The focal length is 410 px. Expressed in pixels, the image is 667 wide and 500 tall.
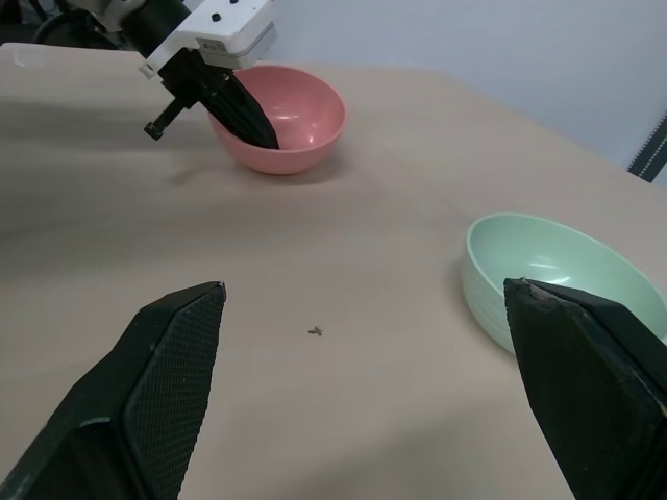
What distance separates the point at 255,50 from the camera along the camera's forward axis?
0.896 feet

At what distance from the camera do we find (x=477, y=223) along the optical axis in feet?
0.937

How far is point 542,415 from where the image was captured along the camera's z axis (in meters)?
0.081

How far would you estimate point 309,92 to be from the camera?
1.387ft

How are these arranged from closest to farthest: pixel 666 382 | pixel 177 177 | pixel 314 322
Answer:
pixel 666 382
pixel 314 322
pixel 177 177

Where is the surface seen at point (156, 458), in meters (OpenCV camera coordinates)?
(-0.027, 0.033, 0.064)

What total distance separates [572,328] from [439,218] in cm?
32.6

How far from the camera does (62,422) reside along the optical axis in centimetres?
5.6

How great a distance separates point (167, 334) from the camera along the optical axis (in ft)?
0.230

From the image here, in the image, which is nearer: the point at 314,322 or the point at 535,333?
the point at 535,333

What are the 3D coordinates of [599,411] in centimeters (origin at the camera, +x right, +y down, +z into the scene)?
(4.3, 2.6, 6.5)

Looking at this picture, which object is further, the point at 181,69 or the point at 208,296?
the point at 181,69

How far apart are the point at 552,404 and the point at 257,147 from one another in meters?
0.304

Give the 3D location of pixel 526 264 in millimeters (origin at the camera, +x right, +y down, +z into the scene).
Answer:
(154, 11, 318)

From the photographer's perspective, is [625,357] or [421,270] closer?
[625,357]

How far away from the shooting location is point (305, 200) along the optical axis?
36.9 cm

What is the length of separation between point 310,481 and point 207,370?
0.115 meters

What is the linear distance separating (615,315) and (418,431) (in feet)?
0.506

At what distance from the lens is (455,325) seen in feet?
0.919

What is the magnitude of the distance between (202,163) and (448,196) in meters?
0.247

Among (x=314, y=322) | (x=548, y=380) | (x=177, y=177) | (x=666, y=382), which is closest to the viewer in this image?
(x=666, y=382)

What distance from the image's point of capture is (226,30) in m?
0.256

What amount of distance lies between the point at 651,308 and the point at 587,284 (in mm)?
46
